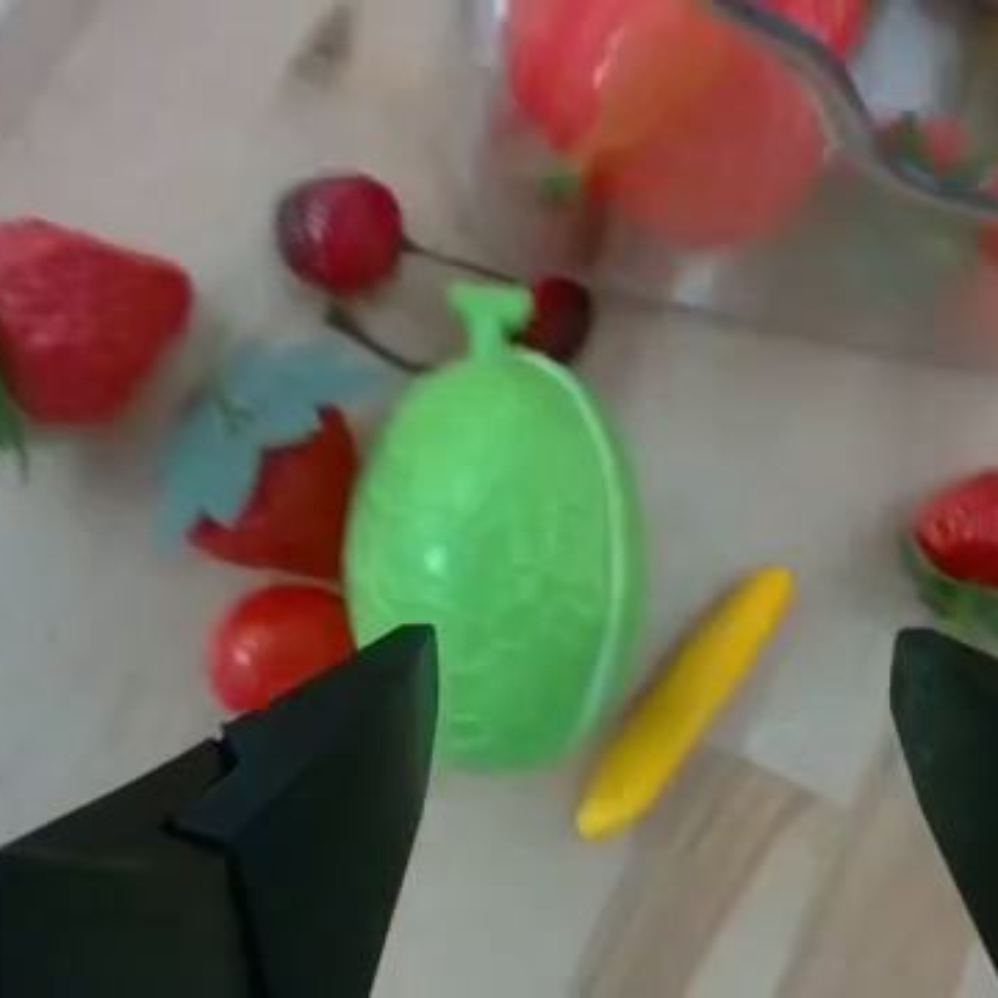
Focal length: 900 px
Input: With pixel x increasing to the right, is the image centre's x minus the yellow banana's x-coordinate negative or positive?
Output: negative
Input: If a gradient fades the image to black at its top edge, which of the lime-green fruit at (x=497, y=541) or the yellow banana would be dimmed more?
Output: the lime-green fruit
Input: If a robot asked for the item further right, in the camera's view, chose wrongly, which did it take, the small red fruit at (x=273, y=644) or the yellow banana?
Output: the small red fruit
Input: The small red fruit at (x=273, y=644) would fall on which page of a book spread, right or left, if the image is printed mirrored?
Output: right
